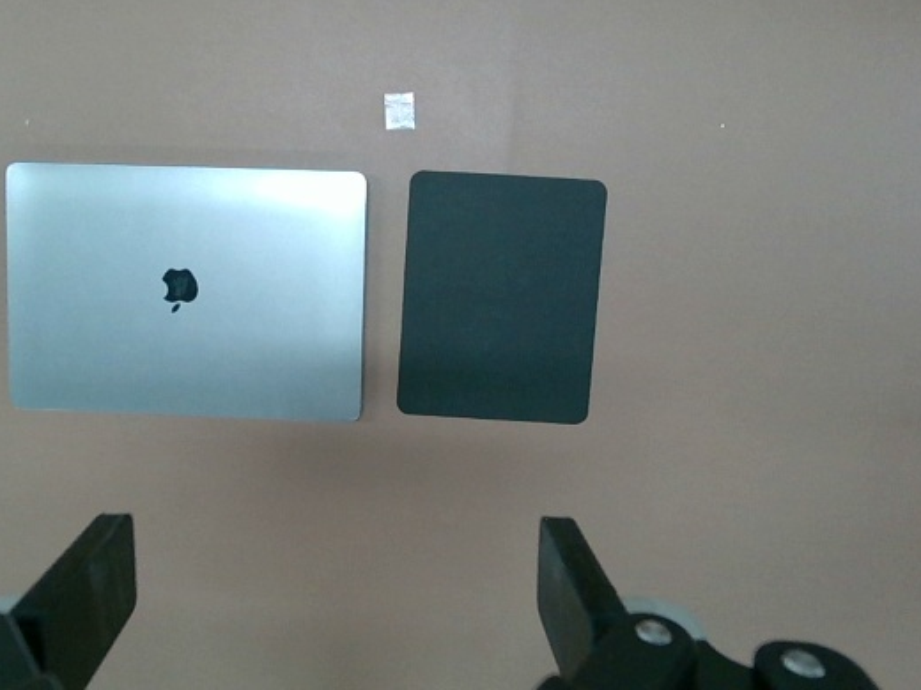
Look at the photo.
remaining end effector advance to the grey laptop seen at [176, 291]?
About 41.7 centimetres, forward only.
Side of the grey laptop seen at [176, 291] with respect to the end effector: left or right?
Easy: left.
